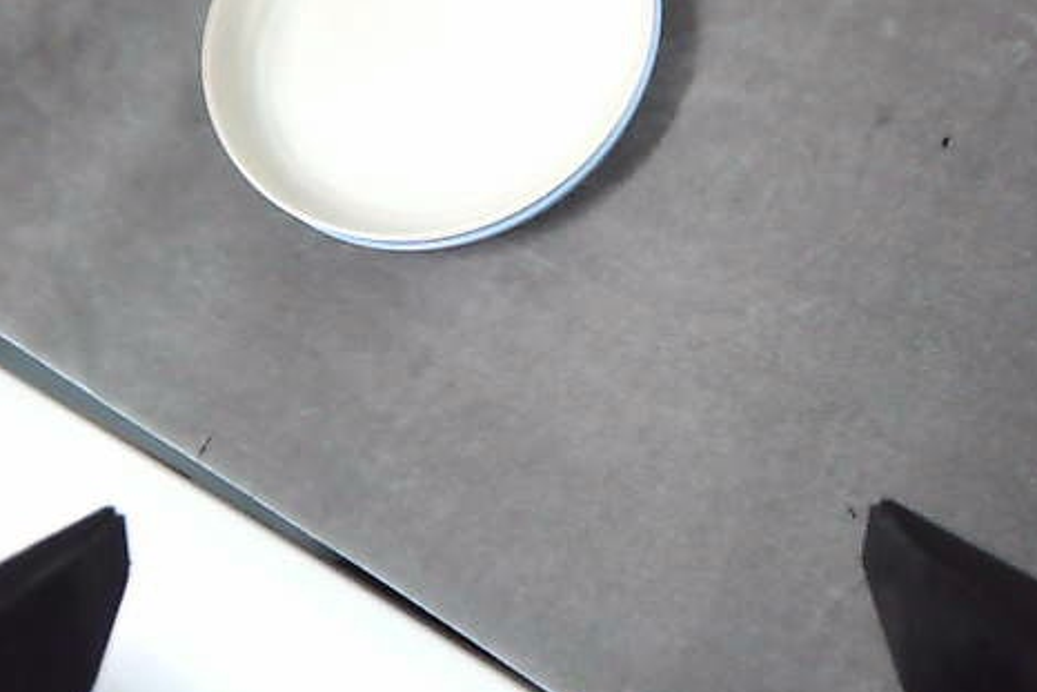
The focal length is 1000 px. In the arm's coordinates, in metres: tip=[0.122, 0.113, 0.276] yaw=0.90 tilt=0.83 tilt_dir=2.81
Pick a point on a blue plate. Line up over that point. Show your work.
Blue plate: pixel (624, 123)
Going straight down, the gripper lands at: (744, 655)
Gap right in the image ≈ -0.026 m
Gap up in the image ≈ 0.198 m
Image right, in the arm's axes = (cos(yaw), sin(yaw)) = (cos(0.90), sin(0.90)) = (0.622, 0.783)
Image up, in the arm's axes = (-sin(yaw), cos(yaw)) = (-0.783, 0.622)
Move = gap right · image right + gap up · image up = -0.026 · (0.622, 0.783) + 0.198 · (-0.783, 0.622) = (-0.171, 0.103) m
New position = tip + move = (0.122, 0.113) + (-0.171, 0.103) = (-0.049, 0.216) m
Length of the move = √((-0.171)² + 0.103²) = 0.200 m
Lined up before moving (within 0.02 m)? 0.200 ≥ 0.02, so no
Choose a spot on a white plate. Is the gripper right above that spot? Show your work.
White plate: pixel (428, 32)
Going straight down, the gripper lands at: (744, 655)
Gap right in the image ≈ -0.116 m
Gap up in the image ≈ 0.270 m
Image right, in the arm's axes = (cos(yaw), sin(yaw)) = (cos(0.90), sin(0.90)) = (0.622, 0.783)
Image up, in the arm's axes = (-sin(yaw), cos(yaw)) = (-0.783, 0.622)
Move = gap right · image right + gap up · image up = -0.116 · (0.622, 0.783) + 0.270 · (-0.783, 0.622) = (-0.284, 0.077) m
New position = tip + move = (0.122, 0.113) + (-0.284, 0.077) = (-0.162, 0.190) m
Length of the move = √((-0.284)² + 0.077²) = 0.294 m
Lined up (within 0.02 m)? 0.294 ≥ 0.02, so no
